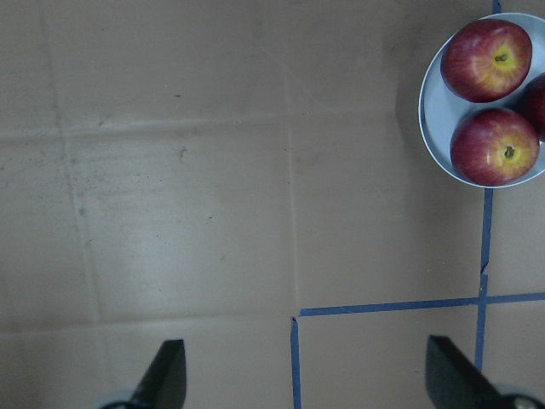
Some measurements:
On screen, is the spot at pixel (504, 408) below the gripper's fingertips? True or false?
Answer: True.
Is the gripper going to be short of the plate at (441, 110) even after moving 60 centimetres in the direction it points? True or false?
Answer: false
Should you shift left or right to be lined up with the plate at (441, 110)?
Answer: The answer is right.
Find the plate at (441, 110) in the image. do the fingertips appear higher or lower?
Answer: The fingertips are lower in the image.
